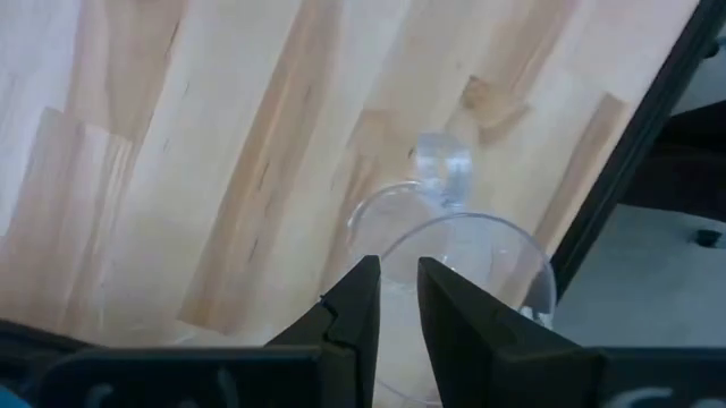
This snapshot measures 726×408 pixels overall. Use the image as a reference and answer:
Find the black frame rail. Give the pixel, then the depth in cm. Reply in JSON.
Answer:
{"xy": [635, 125], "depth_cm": 21.8}

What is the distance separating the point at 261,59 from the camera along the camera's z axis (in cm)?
18.4

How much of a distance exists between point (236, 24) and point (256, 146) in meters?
0.060

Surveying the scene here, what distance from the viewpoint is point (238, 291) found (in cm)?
21.7

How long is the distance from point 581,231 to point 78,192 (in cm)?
28.3

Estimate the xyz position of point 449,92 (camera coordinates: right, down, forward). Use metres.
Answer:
(0.046, -0.064, 0.204)

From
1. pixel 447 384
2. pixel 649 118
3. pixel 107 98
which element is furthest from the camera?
pixel 649 118

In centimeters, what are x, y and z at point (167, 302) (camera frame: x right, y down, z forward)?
(-11.6, 5.5, 21.2)

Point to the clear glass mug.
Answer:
[454, 255]

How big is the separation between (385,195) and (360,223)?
0.022 metres

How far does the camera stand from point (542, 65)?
0.680 ft

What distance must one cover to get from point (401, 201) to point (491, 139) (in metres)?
0.064

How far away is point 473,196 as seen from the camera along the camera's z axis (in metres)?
0.224

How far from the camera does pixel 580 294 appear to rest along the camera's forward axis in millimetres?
1174

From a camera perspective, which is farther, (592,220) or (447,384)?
(592,220)

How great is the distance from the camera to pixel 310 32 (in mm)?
184

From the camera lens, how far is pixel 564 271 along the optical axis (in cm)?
22.7

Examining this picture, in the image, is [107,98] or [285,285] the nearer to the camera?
[107,98]

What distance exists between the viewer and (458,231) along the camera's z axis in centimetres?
22.9
